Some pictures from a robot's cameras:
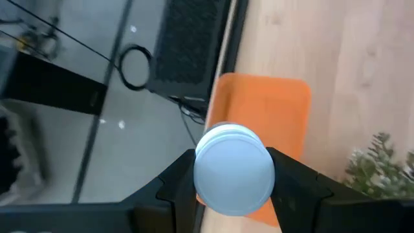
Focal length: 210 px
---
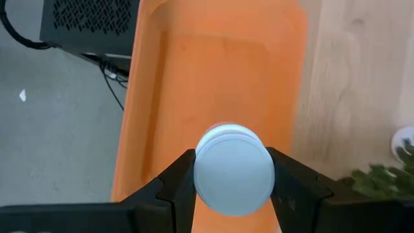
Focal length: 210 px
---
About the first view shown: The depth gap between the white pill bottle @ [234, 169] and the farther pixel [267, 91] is 24 cm.
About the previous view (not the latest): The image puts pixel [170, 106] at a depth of 131 cm.
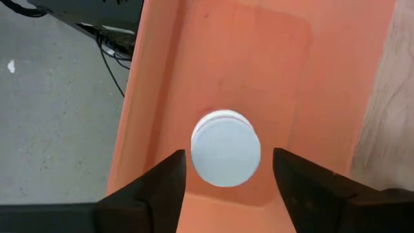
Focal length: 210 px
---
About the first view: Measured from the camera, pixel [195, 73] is 70 cm away.
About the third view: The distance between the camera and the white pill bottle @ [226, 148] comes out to 10 cm.
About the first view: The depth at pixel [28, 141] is 156 cm.
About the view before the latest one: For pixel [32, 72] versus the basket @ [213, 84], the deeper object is pixel [32, 72].
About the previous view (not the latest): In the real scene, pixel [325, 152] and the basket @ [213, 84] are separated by 14 cm, point to point.
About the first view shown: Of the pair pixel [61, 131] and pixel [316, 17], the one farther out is pixel [61, 131].
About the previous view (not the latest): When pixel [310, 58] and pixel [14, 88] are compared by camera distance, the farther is pixel [14, 88].
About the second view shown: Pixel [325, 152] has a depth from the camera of 22 cm.
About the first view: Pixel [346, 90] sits 31 cm from the camera.
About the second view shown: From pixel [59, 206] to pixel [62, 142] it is 123 cm.
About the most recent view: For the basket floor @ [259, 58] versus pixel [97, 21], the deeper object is pixel [97, 21].
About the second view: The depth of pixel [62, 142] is 104 cm.
